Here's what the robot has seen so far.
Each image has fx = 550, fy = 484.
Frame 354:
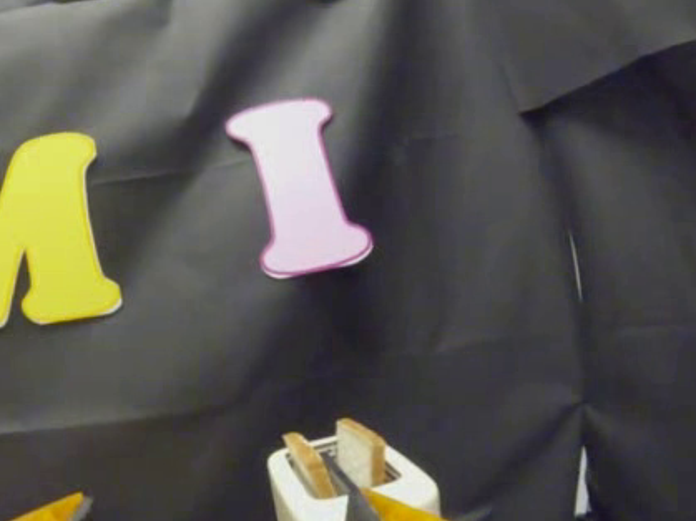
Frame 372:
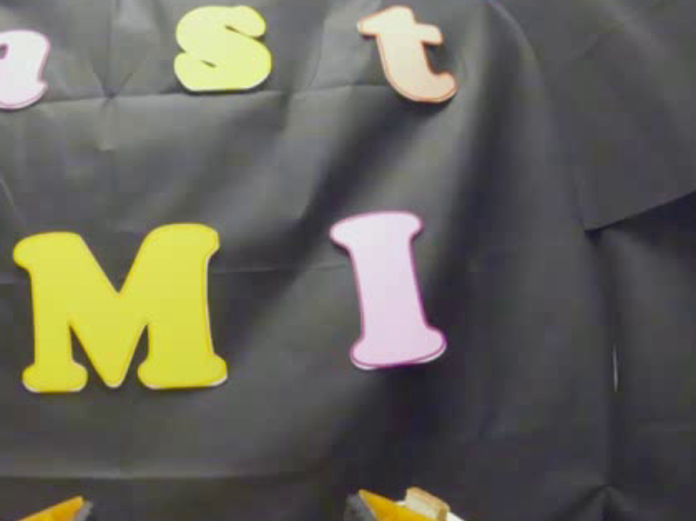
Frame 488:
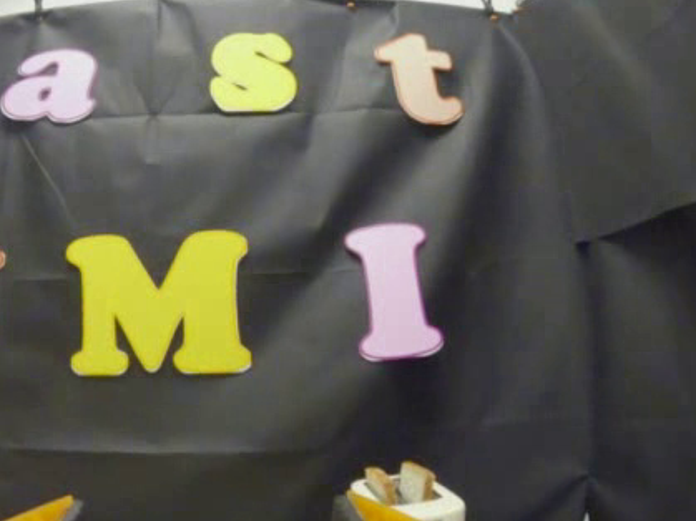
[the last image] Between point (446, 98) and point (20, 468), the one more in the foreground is point (20, 468).
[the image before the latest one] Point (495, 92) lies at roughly 44in from the camera.
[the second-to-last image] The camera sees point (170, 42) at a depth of 39in.
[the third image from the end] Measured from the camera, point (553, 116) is 33in away.
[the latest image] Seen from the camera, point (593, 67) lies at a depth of 41in.
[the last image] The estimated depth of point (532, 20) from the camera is 49in.
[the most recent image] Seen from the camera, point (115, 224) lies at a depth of 39in.
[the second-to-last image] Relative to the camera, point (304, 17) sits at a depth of 43in.
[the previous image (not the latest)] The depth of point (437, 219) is 39in.
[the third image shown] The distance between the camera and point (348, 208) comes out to 44in.
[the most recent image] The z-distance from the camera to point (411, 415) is 40in.
